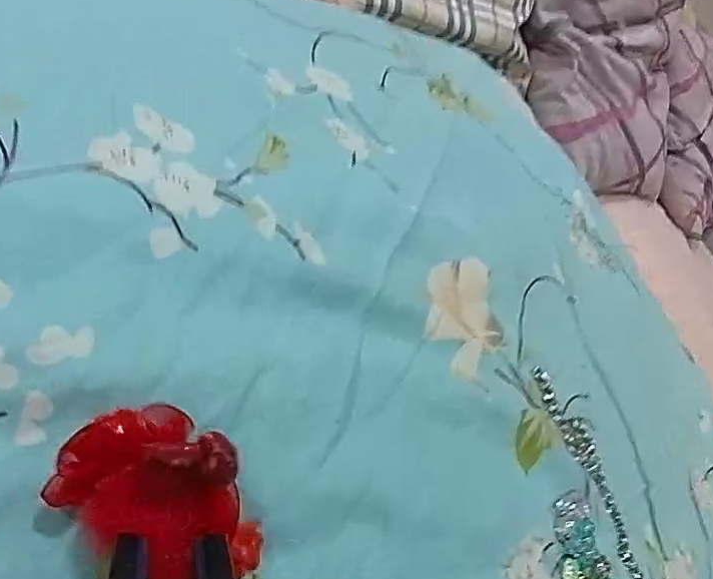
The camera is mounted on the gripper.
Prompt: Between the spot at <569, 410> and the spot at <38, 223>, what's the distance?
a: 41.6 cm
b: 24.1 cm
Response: b

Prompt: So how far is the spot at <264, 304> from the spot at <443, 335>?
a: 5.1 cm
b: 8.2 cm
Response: b

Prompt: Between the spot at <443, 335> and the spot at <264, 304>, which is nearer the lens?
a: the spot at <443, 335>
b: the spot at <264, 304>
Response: b

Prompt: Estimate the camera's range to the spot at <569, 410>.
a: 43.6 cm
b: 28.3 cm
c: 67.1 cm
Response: b

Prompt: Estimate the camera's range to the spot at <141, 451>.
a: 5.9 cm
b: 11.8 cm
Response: b

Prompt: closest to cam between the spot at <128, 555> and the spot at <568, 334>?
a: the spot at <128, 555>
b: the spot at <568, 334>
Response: a

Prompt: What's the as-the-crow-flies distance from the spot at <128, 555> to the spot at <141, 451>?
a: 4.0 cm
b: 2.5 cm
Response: b

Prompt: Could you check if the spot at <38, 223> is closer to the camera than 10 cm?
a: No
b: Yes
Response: a

